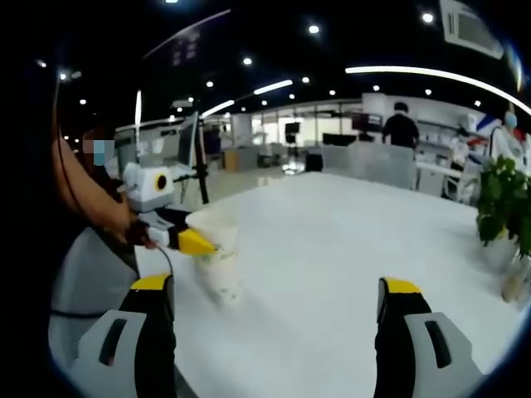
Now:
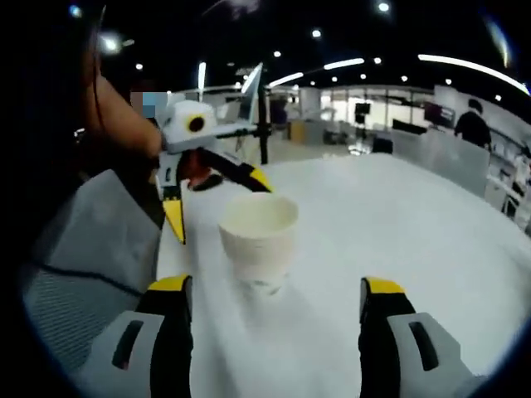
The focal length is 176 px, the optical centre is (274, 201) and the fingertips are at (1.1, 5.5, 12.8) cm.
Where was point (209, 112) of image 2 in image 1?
[167, 170]
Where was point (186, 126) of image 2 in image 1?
[154, 185]
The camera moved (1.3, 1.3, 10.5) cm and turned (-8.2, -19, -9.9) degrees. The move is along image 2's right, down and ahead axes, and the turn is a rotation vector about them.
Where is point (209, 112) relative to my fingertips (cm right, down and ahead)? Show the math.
Match in image 1: (167, 170)
Lens distortion: too large to triangulate
Estimated depth ~ 19.4 cm
Right of the camera ~ -8.3 cm
Down from the camera ~ -11.5 cm
From the fingertips = (right, down, depth) - fingertips = (-8.3, -11.5, 19.4) - (1.1, 5.5, 12.8) = (-9.4, -17.0, 6.6) cm
Would the fingertips close on that exact spot? no
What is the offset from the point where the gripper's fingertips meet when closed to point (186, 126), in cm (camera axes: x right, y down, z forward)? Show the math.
Match in image 1: (154, 185)
Lens distortion: too large to triangulate
Estimated depth ~ 18.6 cm
Right of the camera ~ -11.0 cm
Down from the camera ~ -9.4 cm
From the fingertips = (right, down, depth) - fingertips = (-11.0, -9.4, 18.6) - (1.1, 5.5, 12.8) = (-12.1, -14.9, 5.8) cm
Would the fingertips close on that exact spot? no
